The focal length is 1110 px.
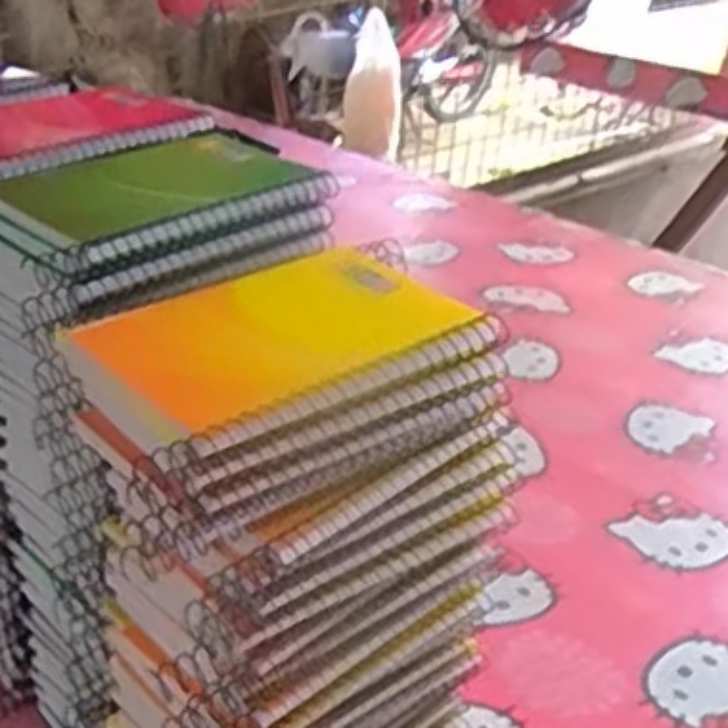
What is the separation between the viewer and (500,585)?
69.6cm

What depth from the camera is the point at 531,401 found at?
0.93 m

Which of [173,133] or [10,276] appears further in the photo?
[173,133]

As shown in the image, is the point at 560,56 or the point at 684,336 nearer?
the point at 684,336

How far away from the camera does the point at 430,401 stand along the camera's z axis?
0.39 meters

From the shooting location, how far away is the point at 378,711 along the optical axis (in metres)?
0.45

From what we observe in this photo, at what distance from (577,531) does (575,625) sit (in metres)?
0.10

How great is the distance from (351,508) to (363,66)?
1.70m

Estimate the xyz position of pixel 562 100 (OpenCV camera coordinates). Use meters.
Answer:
(0.456, -0.612, 2.627)

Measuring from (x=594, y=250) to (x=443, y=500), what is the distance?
89.5 centimetres

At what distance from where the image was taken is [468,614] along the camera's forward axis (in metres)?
0.47

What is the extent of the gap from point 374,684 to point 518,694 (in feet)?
0.69

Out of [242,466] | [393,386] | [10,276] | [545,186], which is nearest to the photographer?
[242,466]

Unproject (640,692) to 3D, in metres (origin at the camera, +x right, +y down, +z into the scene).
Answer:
(0.151, 0.181, 0.631)

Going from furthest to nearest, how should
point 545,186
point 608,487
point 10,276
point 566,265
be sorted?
point 545,186 > point 566,265 > point 608,487 > point 10,276

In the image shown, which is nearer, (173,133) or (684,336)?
(173,133)

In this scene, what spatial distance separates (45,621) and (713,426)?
0.58m

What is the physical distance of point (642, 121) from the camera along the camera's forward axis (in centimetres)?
282.8

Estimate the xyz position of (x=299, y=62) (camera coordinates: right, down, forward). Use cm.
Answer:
(-11.4, -53.1, 195.1)

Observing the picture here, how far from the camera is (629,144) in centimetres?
282.5

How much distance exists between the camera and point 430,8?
2.14 m

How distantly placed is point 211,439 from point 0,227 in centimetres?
18.1

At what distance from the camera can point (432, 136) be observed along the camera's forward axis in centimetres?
236.1
